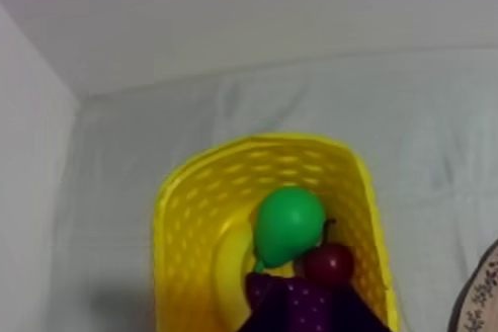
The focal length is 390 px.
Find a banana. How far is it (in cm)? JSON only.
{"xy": [231, 275], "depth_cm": 39.1}
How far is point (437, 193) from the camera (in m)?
0.43
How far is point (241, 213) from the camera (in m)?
0.42
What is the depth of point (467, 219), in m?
0.41
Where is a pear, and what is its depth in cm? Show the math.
Position in the image: (288, 225)
Edge pixels: (289, 185), (289, 261)
Apparent size = 261 - 185 = 76 px
Real size ~ 7.5 cm
Distance = focal length * real size / apparent size = 390 * 7.5 / 76 = 38.5 cm
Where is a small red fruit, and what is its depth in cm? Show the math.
Position in the image: (329, 263)
Edge pixels: (303, 264), (353, 264)
Apparent size = 353 - 303 = 50 px
Real size ~ 4.9 cm
Distance = focal length * real size / apparent size = 390 * 4.9 / 50 = 38.2 cm
